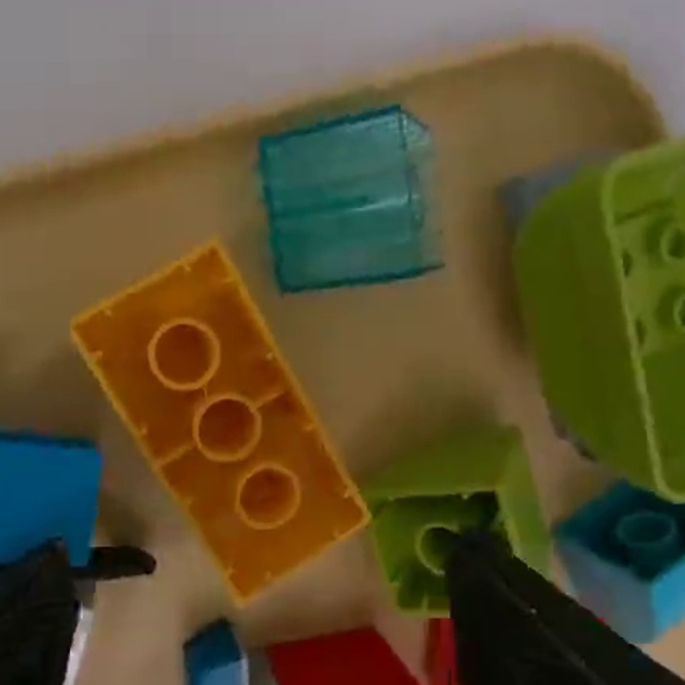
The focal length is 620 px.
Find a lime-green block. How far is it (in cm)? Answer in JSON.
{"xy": [634, 255], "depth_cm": 13.8}
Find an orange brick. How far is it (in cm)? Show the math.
Pixel: (181, 355)
Edge pixels: (141, 282), (307, 559)
Apparent span = √((307 − 141)² + (559 − 282)²) = 323 px
True span ≈ 6.2 cm
Distance from the camera = focal length × true span / apparent span = 620 × 6.2 / 323 = 11.9 cm
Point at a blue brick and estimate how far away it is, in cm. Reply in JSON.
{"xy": [649, 560], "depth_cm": 14.5}
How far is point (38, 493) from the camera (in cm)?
11.0
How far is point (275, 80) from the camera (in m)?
0.14
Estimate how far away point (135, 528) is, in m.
0.14
